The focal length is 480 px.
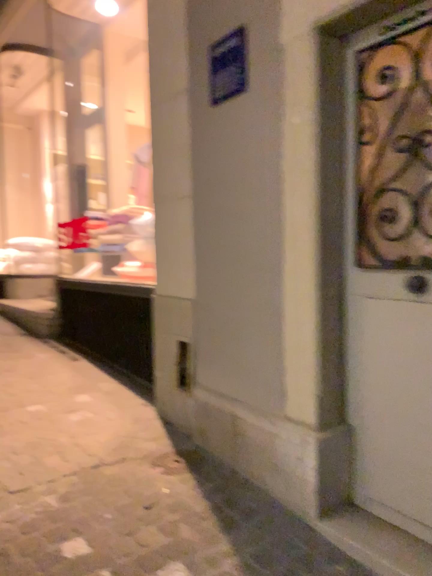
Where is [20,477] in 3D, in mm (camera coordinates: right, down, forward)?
(-847, 849, 2096)

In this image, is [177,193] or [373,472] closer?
[373,472]

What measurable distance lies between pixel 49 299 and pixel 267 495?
2893 millimetres

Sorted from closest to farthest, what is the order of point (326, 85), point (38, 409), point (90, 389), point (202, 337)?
point (326, 85) → point (202, 337) → point (38, 409) → point (90, 389)

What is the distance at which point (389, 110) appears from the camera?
1.67 metres

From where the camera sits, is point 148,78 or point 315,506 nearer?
point 315,506

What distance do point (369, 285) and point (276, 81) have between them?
911mm

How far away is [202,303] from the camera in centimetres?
242

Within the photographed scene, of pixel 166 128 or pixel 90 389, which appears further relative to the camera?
pixel 90 389

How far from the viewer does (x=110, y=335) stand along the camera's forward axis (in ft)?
12.1

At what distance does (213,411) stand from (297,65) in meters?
1.55

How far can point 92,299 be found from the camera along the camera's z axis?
3.88 meters

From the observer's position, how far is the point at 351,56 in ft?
5.62

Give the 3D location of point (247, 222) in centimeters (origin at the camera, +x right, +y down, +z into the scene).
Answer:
(14, -26, 212)

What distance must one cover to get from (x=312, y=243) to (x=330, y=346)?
40 cm

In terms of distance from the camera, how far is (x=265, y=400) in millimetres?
2080

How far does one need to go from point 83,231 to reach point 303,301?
271 cm

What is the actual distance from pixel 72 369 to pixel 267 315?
6.38ft

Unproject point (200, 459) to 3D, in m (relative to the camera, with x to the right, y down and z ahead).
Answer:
(-0.07, 0.85, 2.32)

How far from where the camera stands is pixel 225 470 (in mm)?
2207

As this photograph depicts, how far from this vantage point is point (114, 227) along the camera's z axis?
12.0 ft

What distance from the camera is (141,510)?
1.88m

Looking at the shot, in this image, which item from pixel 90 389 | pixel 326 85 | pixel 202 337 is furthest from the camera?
pixel 90 389
